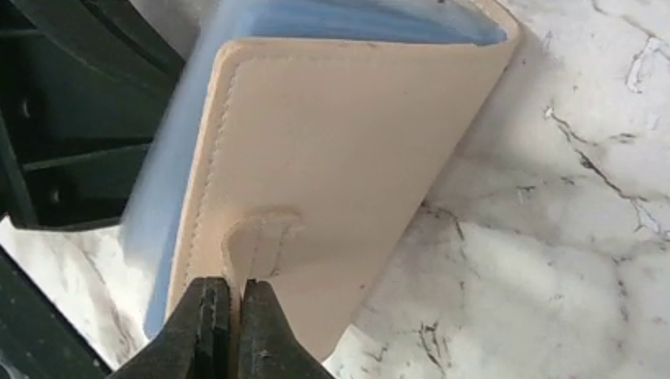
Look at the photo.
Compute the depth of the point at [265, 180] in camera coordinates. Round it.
About 6in.
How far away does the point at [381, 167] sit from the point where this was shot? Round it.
About 6in.
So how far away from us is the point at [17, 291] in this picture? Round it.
About 14in.
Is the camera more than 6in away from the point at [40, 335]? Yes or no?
Yes.
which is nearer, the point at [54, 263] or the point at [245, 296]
The point at [245, 296].
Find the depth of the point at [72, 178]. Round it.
About 8in.
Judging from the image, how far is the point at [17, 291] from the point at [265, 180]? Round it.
About 11in.
